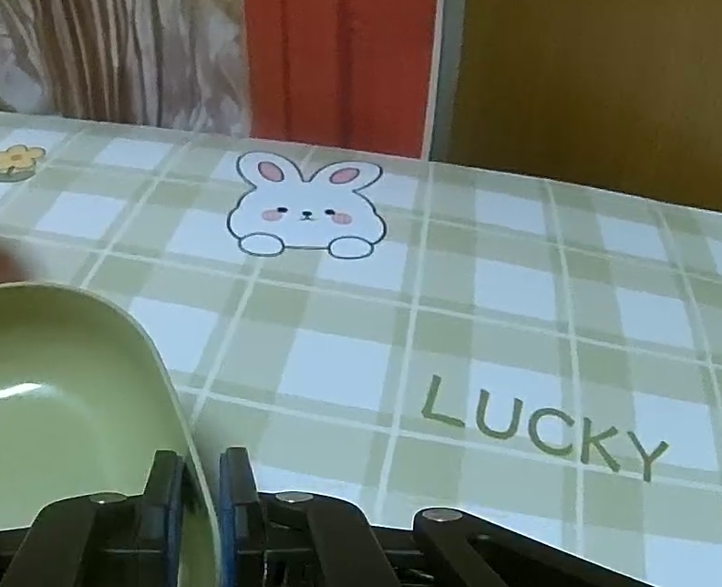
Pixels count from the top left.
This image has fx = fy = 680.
The spot at pixel (89,397) — depth? Answer in a sentence. Answer: The photo places the spot at pixel (89,397) at a depth of 6.8 inches.
which one closer to camera, the spot at pixel (555,277) or the spot at pixel (648,163)? Answer in a sentence. Answer: Looking at the spot at pixel (555,277) and the spot at pixel (648,163), what sits nearer the lens is the spot at pixel (555,277).
how far away is the spot at pixel (524,440) from the camera in this shot
Answer in a sentence. Answer: The distance from the camera to the spot at pixel (524,440) is 8.9 inches.
Please report the distance between the lens and the spot at pixel (92,517). Answer in a sentence. Answer: The spot at pixel (92,517) is at a depth of 3.2 inches.
How far is the spot at pixel (272,435) from me, looking through this camera? Answer in a sentence. Answer: The spot at pixel (272,435) sits 8.6 inches from the camera.
What is the depth value of the spot at pixel (64,305)? Answer in a sentence. Answer: The depth of the spot at pixel (64,305) is 6.9 inches.
How far do you reckon the spot at pixel (524,440) is from the spot at pixel (555,277)? Answer in a sentence. Answer: The distance from the spot at pixel (524,440) to the spot at pixel (555,277) is 3.7 inches.
